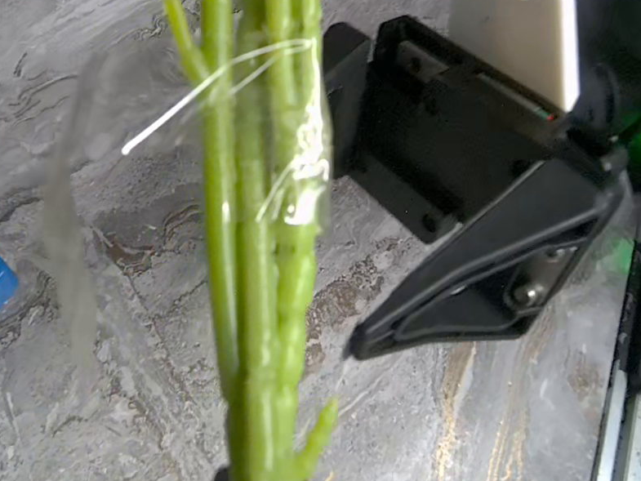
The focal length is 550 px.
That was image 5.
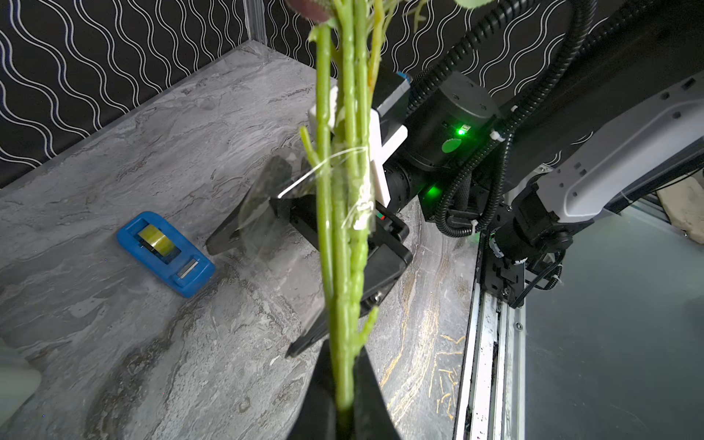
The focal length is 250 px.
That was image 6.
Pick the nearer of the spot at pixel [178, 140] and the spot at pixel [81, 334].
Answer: spot at pixel [81, 334]
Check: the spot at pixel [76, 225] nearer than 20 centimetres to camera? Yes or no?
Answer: no
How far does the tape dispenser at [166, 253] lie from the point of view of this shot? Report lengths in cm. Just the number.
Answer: 32.0
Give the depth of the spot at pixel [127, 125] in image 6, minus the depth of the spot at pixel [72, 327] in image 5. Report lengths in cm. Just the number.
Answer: 11.4
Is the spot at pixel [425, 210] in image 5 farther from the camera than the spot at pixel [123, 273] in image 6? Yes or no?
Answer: no
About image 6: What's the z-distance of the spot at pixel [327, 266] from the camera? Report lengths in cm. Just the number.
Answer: 7.6
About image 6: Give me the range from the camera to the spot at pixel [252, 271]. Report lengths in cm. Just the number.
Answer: 36.5
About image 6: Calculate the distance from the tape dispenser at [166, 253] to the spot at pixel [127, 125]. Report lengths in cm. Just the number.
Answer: 28.8
